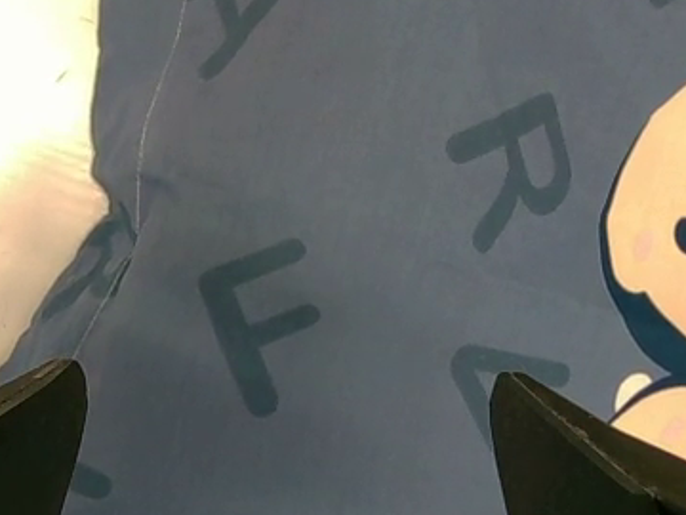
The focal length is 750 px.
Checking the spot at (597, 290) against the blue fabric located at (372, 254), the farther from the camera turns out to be the spot at (597, 290).
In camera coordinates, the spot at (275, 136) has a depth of 27 centimeters.
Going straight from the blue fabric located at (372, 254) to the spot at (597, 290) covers 11 centimeters.
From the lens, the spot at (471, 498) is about 30 centimeters away.
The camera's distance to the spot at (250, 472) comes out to 28 centimeters.
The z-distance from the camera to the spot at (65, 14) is 31 centimeters.
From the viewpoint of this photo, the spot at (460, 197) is 29 centimeters away.
